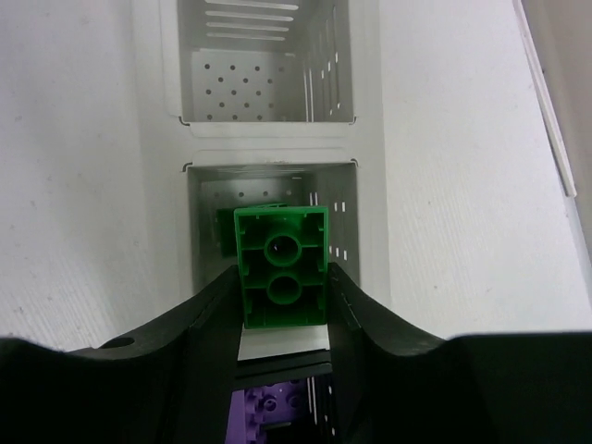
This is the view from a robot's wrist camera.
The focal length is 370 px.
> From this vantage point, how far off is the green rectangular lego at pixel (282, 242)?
Around 140 mm.
